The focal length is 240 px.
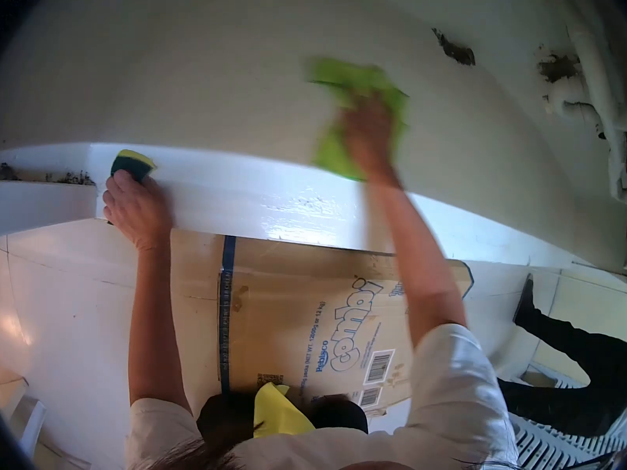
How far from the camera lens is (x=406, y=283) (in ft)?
1.047

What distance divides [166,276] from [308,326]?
0.308 m

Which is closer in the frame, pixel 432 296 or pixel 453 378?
pixel 453 378

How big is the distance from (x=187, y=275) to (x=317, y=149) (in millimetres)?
340

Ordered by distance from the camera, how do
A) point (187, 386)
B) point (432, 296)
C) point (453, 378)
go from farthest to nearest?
point (187, 386), point (432, 296), point (453, 378)

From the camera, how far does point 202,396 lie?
43.0 cm

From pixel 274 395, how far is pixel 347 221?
407 mm

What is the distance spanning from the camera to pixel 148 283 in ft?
0.835

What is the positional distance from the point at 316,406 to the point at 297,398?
0.064m

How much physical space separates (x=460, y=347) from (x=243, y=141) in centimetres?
39.8

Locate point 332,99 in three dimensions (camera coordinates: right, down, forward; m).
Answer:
(0.029, -0.221, 0.347)

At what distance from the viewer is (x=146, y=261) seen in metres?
0.260

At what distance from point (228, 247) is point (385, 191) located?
10.62 inches

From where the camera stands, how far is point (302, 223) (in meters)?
0.372

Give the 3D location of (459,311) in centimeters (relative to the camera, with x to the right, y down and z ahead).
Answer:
(18.1, 9.6, 25.1)

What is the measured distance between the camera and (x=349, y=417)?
1.689ft

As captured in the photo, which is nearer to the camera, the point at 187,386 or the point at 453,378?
the point at 453,378

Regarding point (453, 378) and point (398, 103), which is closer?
point (453, 378)

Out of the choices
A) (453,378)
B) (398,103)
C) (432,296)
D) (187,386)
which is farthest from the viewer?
(187,386)

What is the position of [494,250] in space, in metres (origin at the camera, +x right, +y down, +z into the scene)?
(0.516, 0.044, 0.551)

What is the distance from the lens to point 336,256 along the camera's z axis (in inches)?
18.29

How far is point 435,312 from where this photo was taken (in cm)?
26.2

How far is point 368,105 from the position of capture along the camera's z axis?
0.349 metres
